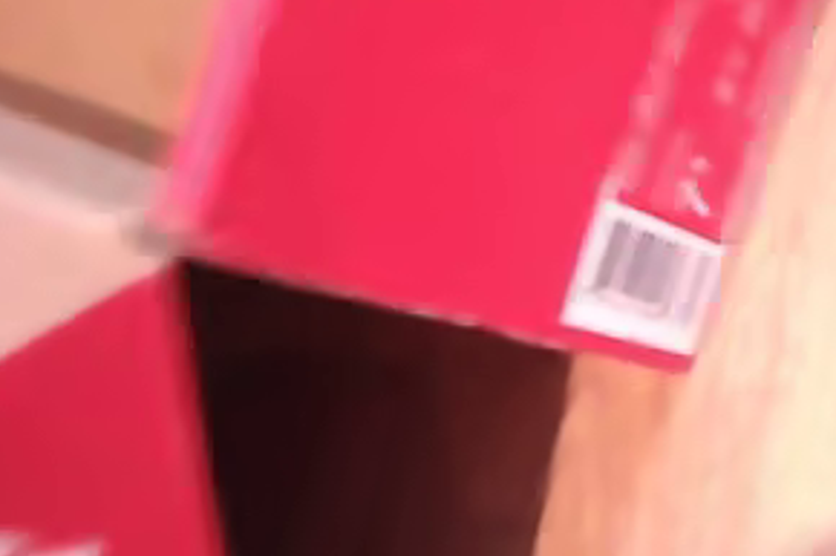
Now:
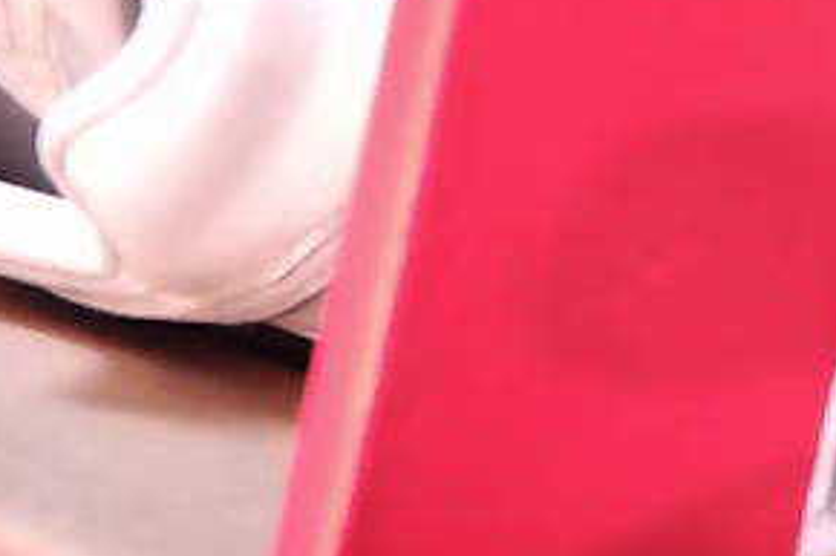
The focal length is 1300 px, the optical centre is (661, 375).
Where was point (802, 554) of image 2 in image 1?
[568, 317]
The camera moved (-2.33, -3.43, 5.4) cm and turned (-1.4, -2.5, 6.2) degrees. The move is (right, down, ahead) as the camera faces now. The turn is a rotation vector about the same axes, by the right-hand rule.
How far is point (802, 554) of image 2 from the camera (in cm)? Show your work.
In image 1: (568, 317)
Lens distortion: small
With the camera's turn undone = (568, 317) rotated by (1.4, 2.5, -6.2) degrees = (617, 293)
Shift in y = 293 - 554 = -261 px
Pixels from centre = 293 - 375 = -82 px
Depth = (focal length * move down - pixels from centre * move ahead) / shift = (1300 * (-3.43) - (-82) * 5.4) / (-261) = (-4459 - (-442.8)) / (-261) = -4016.2 / (-261) = 15.4 cm
